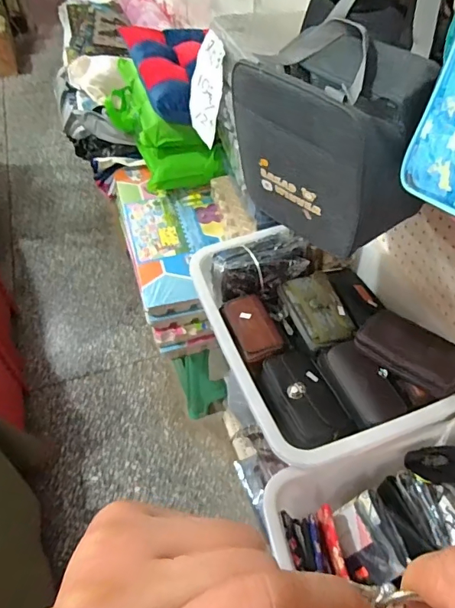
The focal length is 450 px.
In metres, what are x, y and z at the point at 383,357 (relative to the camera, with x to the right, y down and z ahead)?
(0.274, 0.095, 0.774)

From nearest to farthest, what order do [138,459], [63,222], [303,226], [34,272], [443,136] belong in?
[443,136] → [303,226] → [138,459] → [34,272] → [63,222]

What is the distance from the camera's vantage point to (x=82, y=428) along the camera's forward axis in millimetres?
1534

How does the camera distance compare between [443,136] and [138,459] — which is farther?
[138,459]

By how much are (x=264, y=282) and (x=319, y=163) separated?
1.275 feet

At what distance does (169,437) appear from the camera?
1.490 m

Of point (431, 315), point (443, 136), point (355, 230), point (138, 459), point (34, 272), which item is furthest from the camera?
point (34, 272)

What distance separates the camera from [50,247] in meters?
2.229

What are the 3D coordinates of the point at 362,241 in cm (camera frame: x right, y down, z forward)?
(18.6, -8.4, 61.5)

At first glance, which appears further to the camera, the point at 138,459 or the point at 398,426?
the point at 138,459

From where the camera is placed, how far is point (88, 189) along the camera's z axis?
2479 millimetres

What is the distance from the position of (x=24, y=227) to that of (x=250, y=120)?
1.999 meters

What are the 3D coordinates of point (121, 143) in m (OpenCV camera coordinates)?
(-0.322, -0.489, 1.442)

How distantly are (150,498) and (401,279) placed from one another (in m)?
0.972

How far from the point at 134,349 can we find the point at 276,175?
1225 mm

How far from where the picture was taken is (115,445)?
58.71 inches

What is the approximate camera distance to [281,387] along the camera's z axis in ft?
2.510

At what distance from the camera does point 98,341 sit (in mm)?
1787

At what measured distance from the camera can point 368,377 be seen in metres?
0.785

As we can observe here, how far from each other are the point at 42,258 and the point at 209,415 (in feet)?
3.878

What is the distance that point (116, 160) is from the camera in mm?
1439

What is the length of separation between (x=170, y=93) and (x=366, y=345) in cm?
77.2

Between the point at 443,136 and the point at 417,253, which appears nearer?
the point at 443,136
